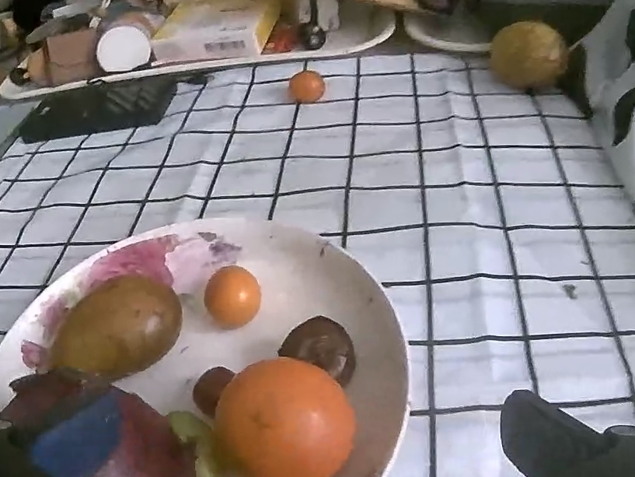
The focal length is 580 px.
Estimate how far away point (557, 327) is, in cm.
26.5
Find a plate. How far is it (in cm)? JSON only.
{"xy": [308, 275], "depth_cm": 28.9}
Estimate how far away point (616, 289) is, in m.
0.276
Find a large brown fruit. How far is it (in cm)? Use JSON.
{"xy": [127, 324], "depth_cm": 25.5}
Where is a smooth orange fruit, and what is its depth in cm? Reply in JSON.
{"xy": [282, 415], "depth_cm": 19.4}
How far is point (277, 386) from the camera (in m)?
0.201
